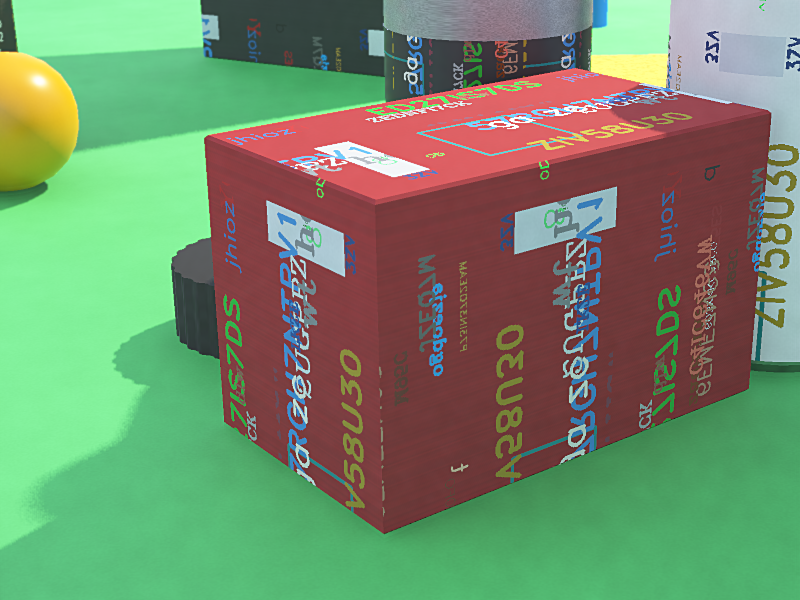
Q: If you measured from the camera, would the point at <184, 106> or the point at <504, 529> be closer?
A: the point at <504, 529>
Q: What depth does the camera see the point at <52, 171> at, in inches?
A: 22.3 inches
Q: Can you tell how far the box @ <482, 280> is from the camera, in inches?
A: 11.9 inches
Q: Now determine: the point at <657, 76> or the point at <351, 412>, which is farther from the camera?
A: the point at <657, 76>
